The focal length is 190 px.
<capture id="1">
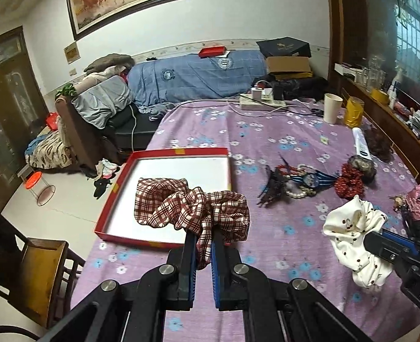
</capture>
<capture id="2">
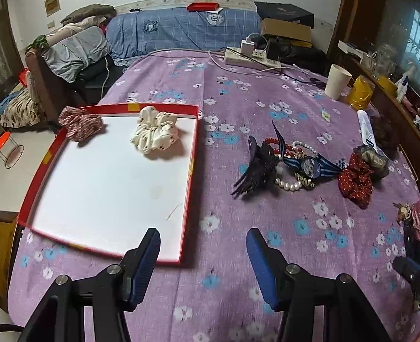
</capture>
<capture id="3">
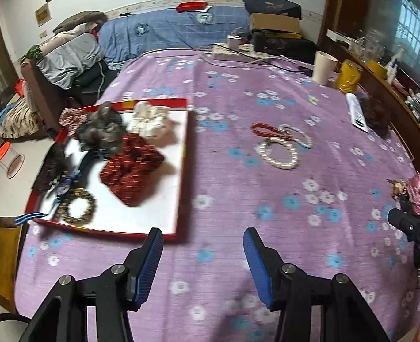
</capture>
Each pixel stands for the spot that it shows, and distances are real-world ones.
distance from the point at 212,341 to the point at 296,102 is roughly 49.1 cm
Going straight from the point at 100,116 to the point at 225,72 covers 36.5 cm.
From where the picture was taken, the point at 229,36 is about 48.8 cm away.
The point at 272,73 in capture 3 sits 49.7 cm from the camera.
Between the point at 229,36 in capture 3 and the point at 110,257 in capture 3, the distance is 63.9 cm.
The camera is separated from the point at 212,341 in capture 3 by 14.4 cm.
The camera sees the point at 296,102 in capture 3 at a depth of 40.9 cm.
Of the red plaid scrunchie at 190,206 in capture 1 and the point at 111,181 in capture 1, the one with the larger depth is the point at 111,181 in capture 1.
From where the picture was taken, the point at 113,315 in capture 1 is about 4.7 cm away.
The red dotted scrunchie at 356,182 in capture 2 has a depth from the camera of 26.8 cm.
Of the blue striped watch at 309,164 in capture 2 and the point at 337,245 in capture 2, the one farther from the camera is the blue striped watch at 309,164 in capture 2.
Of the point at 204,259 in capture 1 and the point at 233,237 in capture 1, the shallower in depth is the point at 204,259 in capture 1.
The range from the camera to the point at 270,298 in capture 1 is 5.5 cm.
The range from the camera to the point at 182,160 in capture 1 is 49.0 cm.
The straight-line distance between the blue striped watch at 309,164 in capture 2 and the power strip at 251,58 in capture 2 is 41.9 cm.
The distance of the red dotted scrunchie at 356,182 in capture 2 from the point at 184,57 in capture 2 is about 60.7 cm.
